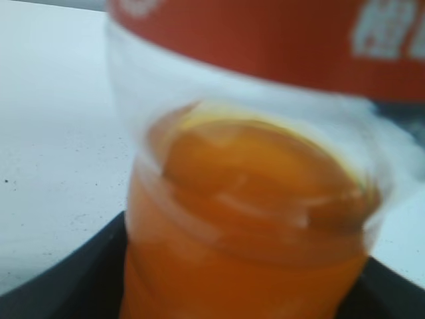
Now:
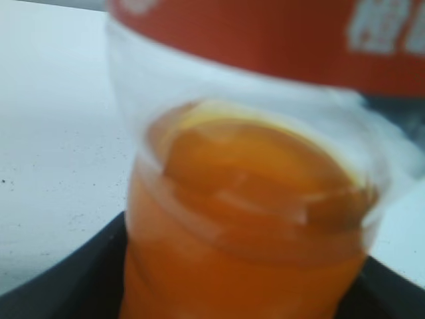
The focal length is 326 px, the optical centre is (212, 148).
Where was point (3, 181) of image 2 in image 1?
[6, 180]
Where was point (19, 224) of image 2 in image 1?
[21, 224]
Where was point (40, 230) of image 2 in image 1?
[42, 230]
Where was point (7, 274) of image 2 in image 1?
[10, 273]
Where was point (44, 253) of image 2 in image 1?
[46, 253]
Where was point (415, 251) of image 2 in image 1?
[417, 251]
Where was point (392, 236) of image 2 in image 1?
[394, 236]
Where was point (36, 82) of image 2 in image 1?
[37, 82]
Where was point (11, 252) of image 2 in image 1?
[14, 251]
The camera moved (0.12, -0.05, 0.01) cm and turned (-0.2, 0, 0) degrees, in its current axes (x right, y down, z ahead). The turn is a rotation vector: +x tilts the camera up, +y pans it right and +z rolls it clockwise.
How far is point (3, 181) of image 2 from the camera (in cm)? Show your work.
Same point in image 1: (6, 180)
Lens distortion: small
Corrected for the turn = (6, 180) rotated by (0.2, 0, 0) degrees = (6, 179)
Shift in x = 6 − 3 = 3 px, too small to triangulate
Depth ≈ 17.1 cm
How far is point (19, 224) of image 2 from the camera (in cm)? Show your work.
Same point in image 1: (21, 224)
Lens distortion: small
Corrected for the turn = (21, 224) rotated by (0.2, 0, 0) degrees = (21, 223)
Shift in x = 21 − 19 = 2 px, too small to triangulate
Depth ≈ 15.0 cm
